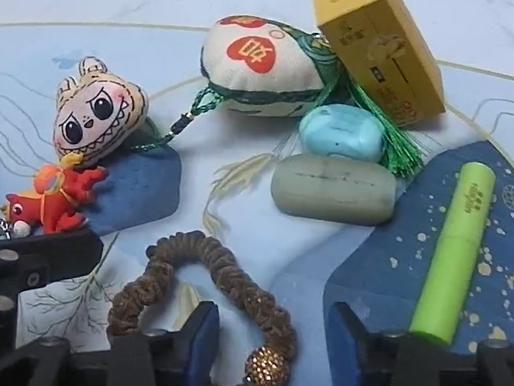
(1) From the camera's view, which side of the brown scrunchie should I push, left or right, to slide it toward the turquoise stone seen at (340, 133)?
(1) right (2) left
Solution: 2
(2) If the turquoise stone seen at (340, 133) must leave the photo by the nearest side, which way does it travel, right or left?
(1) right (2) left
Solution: 1
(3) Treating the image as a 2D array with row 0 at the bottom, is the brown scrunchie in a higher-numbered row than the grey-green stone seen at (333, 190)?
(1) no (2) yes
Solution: 1
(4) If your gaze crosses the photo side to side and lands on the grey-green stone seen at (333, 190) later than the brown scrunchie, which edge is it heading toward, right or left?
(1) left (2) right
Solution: 2
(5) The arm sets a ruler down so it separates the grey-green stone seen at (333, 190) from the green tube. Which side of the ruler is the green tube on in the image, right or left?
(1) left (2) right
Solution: 2
